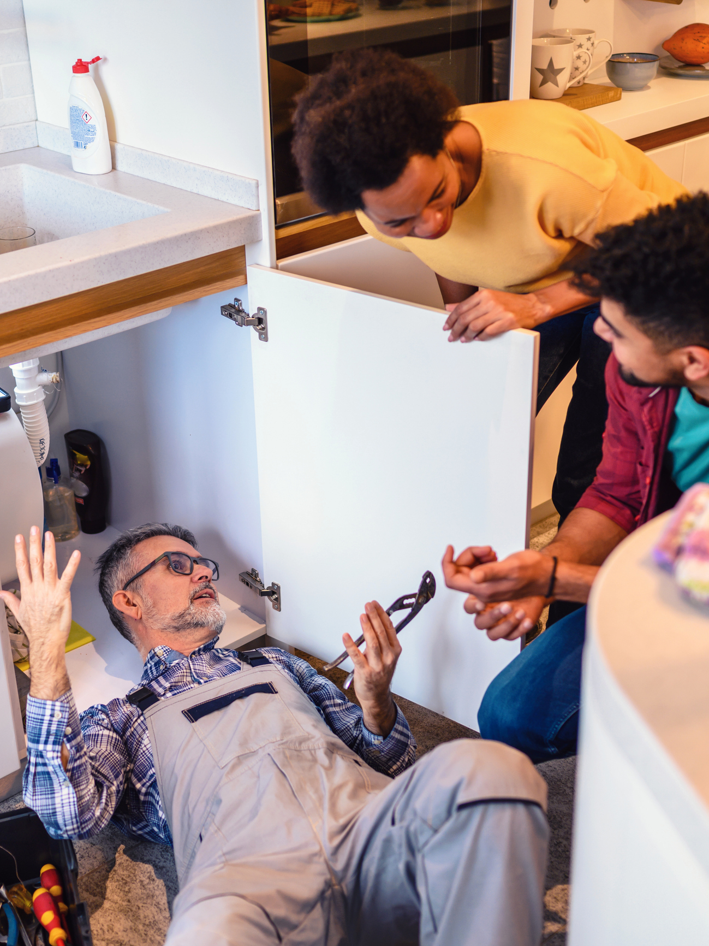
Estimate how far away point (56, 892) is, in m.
1.438
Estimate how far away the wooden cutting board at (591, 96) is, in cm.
222.3
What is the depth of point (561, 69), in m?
2.182
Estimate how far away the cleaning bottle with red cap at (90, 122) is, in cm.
178.0
